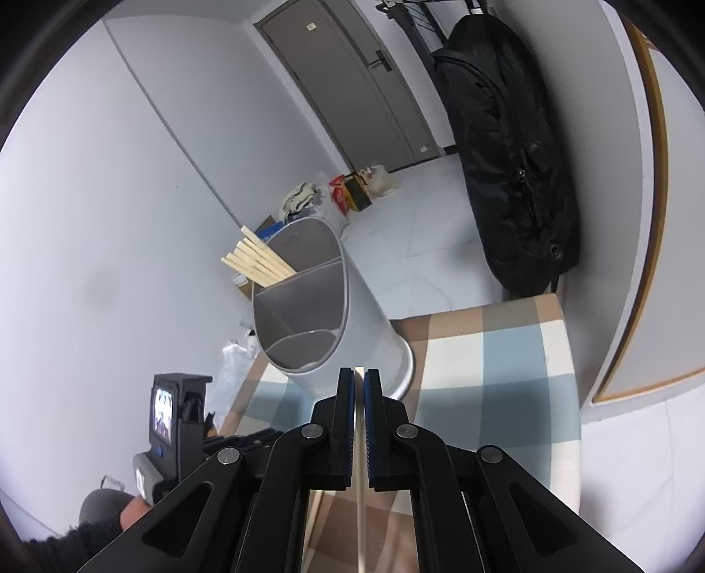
The distance between the camera and pixel (x=199, y=131) comes out to 41.6 inches.
The distance between the camera and pixel (x=458, y=194) comes out to 54.8 inches.
From the viewpoint of this photo, pixel (x=242, y=403) is 14.7 inches away.
